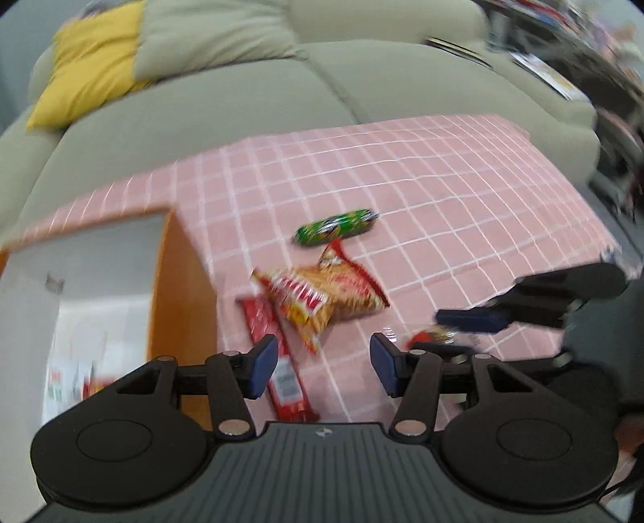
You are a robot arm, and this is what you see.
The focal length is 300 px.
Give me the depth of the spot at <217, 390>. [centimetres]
7.5 centimetres

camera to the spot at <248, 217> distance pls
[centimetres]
31.9 centimetres

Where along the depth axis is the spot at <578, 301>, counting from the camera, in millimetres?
122 millimetres

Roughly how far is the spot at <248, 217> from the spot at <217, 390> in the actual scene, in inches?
10.4 inches

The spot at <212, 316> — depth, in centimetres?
23.9 centimetres

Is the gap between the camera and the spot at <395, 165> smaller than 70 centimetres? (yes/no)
yes

